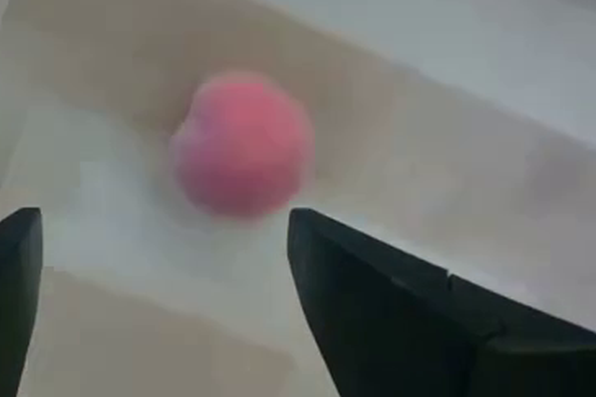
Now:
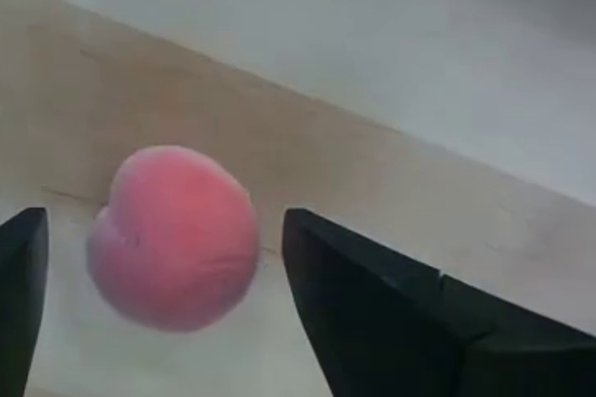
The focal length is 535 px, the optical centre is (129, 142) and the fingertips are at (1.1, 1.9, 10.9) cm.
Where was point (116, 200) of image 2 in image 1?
[194, 116]
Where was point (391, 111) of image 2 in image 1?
[416, 54]
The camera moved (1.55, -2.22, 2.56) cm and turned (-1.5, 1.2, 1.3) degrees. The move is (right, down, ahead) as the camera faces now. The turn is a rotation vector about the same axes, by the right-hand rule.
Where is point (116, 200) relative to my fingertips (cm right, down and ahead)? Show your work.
Match in image 1: (194, 116)
Lens distortion: small
Corrected for the turn = (194, 116) rotated by (1.5, -1.2, -1.3) degrees = (182, 101)
Shift in y = 101 - 200 = -99 px
Pixels from centre = 101 - 142 = -41 px
Depth = (focal length · move down - pixels from centre · move ahead) / shift = (535 · (-2.22) - (-41) · 2.56) / (-99) = (-1187.7 - (-104.96)) / (-99) = -1082.74 / (-99) = 10.9 cm
Right of the camera = (x - centre x) · depth / focal length = (116 - 129) · 10.9 / 535 = -0.3 cm
Down from the camera = (y - centre y) · depth / focal length = (200 - 142) · 10.9 / 535 = 1.2 cm
From the fingertips = (right, down, depth) - fingertips = (-0.3, 1.2, 10.9) - (1.1, 1.9, 10.9) = (-1.4, -0.7, 0.0) cm
If I closed now, would that point be between the fingertips? yes
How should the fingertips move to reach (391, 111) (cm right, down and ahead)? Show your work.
Match in image 1: (416, 54)
Lens distortion: small
Corrected for the turn = (416, 54) rotated by (1.5, -1.2, -1.3) degrees = (401, 34)
Shift in y = 34 - 111 = -77 px
Pixels from centre = 34 - 142 = -108 px
Depth = (focal length · move down - pixels from centre · move ahead) / shift = (535 · (-2.22) - (-108) · 2.56) / (-77) = (-1187.7 - (-276.48)) / (-77) = -911.22 / (-77) = 11.8 cm
Right of the camera = (x - centre x) · depth / focal length = (391 - 129) · 11.8 / 535 = 5.8 cm
Down from the camera = (y - centre y) · depth / focal length = (111 - 142) · 11.8 / 535 = -0.7 cm
From the fingertips = (right, down, depth) - fingertips = (5.8, -0.7, 11.8) - (1.1, 1.9, 10.9) = (4.7, -2.6, 0.9) cm
If I closed now, would that point be between the fingertips? no
